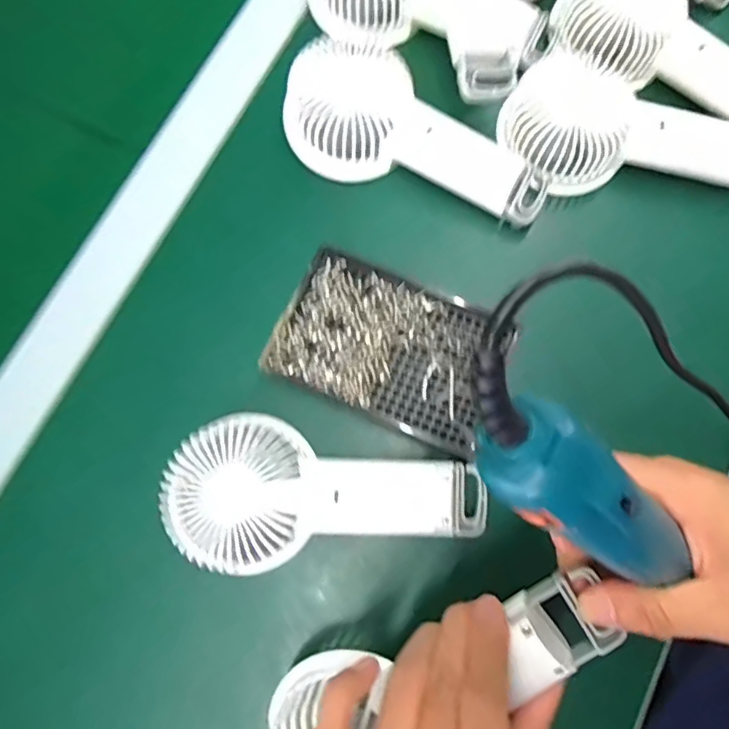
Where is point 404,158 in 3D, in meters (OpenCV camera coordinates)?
(0.026, -0.136, 0.360)

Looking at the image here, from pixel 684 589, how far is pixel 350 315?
0.226m

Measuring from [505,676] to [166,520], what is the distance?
194 mm

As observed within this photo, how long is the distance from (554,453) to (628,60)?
1.087 feet

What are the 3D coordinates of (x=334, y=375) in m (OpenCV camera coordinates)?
(-0.018, 0.006, 0.341)

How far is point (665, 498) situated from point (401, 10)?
355mm

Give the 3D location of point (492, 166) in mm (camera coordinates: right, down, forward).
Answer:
(85, -131, 357)

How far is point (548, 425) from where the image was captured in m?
0.160

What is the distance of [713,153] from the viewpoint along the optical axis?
0.342 meters

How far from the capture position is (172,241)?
0.438 m

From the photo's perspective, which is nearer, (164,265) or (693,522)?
(693,522)

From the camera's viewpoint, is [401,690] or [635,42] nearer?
[401,690]

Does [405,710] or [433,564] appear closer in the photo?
[405,710]

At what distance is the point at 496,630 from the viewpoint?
237 mm

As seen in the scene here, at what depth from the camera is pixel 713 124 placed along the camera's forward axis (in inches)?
13.45

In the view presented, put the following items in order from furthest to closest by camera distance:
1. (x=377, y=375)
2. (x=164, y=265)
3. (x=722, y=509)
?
(x=164, y=265) → (x=377, y=375) → (x=722, y=509)

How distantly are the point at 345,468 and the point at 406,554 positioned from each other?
0.063 m

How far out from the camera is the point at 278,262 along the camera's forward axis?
50.0 cm

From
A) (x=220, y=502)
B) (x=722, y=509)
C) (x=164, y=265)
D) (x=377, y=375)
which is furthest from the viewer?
(x=164, y=265)

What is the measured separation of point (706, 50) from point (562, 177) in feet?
0.428

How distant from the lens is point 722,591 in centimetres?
21.8

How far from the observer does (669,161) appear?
1.145 ft

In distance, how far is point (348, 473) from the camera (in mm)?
321
